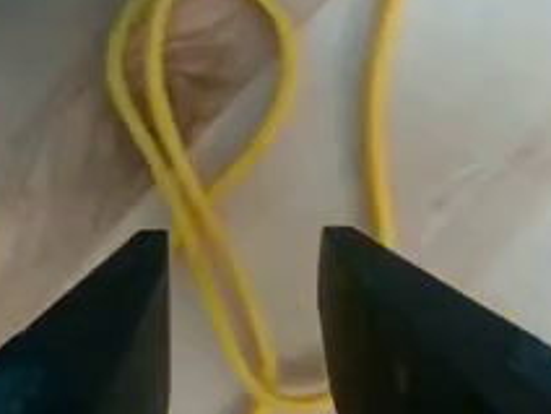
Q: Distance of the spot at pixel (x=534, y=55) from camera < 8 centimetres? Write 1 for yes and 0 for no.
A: 0
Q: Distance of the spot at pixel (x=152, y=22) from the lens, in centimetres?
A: 11.4
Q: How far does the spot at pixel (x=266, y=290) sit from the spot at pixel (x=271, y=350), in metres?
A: 0.009
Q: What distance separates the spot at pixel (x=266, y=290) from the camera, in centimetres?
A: 12.5
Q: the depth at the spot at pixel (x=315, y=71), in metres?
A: 0.120
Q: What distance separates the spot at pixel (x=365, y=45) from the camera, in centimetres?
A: 12.1
